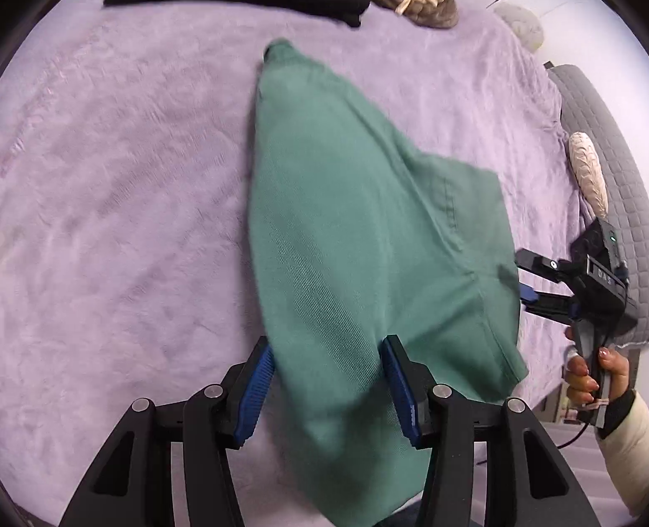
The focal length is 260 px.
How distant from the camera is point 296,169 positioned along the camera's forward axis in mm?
156

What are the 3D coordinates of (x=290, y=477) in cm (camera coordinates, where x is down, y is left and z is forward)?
(15.0, 2.5, 13.4)

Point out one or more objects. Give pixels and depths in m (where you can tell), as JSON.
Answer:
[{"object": "cream cushion", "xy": [588, 173]}, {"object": "purple blanket", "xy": [117, 198], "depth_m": 0.134}, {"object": "green folded garment", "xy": [351, 240], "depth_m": 0.151}]

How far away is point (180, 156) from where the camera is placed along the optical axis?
0.162 m

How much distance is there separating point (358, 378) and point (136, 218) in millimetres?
173

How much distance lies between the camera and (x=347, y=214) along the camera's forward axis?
0.156m

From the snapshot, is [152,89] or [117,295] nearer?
[117,295]

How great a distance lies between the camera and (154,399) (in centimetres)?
11.7

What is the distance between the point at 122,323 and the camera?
120mm

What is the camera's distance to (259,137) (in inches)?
6.58

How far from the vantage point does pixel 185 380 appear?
0.130 metres

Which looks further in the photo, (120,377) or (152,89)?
(152,89)

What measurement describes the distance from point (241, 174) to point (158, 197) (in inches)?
2.59

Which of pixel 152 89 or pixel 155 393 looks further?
pixel 152 89

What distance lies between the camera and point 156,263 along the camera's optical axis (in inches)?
5.51

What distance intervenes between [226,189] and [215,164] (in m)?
0.024

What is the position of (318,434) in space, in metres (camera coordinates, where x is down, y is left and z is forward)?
(0.092, 0.004, 0.117)

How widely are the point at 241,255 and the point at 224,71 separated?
197mm
